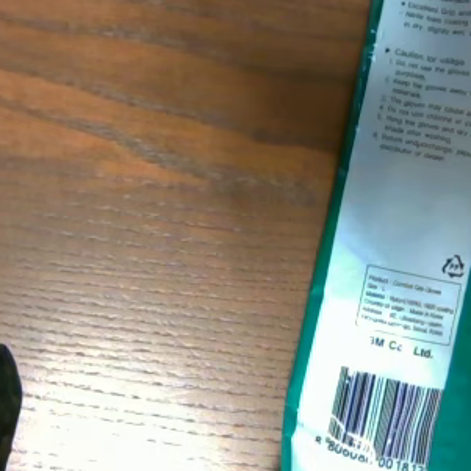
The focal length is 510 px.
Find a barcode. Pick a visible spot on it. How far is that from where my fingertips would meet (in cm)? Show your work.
Where the fingertips would meet: at (260, 381), depth ~ 9.5 cm
Barcode: at (385, 409), depth ~ 17.8 cm
Forward = object depth - fingertip depth = 17.8 - 9.5 = 8.3 cm
Right of the fingertips ~ 4.4 cm
Down from the fingertips ~ 4.0 cm
Straight-line distance = sqrt(forward**2 + right**2 + down**2) = sqrt(8.3**2 + 4.4**2 + 4.0**2) = 10.2 cm
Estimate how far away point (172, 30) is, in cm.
19.5
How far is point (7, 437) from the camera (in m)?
0.089
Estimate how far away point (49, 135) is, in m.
0.193
